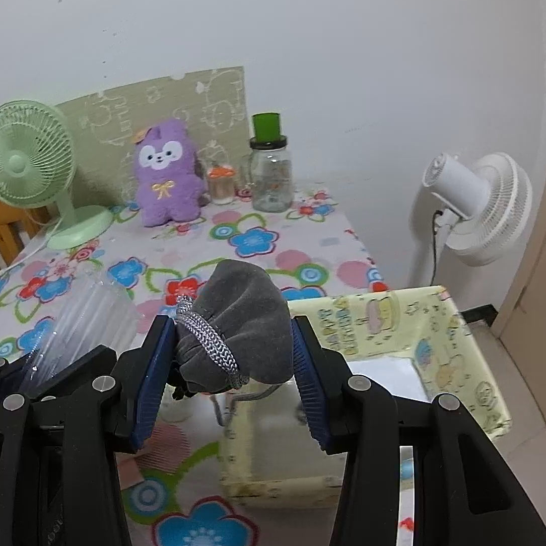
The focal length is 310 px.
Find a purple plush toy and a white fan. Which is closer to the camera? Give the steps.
Purple plush toy: at (170, 188), depth: about 58.6 cm
White fan: at (486, 197), depth: about 51.6 cm
Depths: 51.6 < 58.6
Closer to the camera: white fan
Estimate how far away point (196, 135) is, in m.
0.662
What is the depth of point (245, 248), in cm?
51.1
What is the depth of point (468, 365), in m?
0.176
